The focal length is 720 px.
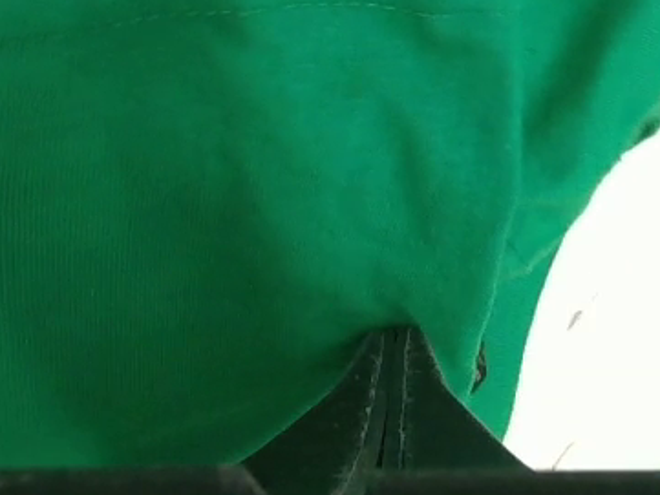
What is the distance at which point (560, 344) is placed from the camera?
0.191 metres

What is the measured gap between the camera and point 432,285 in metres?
0.140

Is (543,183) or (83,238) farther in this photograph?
(543,183)

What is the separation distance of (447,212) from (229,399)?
0.172 ft

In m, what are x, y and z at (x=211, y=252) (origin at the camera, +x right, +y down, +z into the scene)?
(-0.019, 0.001, 0.120)

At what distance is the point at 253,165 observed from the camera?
0.119 m

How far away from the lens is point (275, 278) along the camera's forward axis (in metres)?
0.126

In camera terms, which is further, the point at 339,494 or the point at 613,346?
the point at 613,346

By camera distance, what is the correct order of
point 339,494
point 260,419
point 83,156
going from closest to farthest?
1. point 339,494
2. point 83,156
3. point 260,419

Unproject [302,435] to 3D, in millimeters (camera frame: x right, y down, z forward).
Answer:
(-3, 23, 90)

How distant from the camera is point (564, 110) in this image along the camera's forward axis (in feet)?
0.454

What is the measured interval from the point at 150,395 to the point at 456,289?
0.059 meters

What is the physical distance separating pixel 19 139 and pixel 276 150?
38 mm

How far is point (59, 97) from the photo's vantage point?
0.337 feet

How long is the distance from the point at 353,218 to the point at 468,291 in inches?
1.16

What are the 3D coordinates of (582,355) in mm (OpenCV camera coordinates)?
(72, 31, 199)

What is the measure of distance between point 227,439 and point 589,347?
11.4cm

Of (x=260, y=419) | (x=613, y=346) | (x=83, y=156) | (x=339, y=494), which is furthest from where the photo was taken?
(x=613, y=346)

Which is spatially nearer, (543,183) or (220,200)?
(220,200)

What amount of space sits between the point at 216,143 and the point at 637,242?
0.128 m

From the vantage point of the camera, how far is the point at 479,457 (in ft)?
0.260

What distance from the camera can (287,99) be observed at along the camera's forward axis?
4.69 inches

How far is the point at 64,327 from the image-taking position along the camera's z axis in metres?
0.114
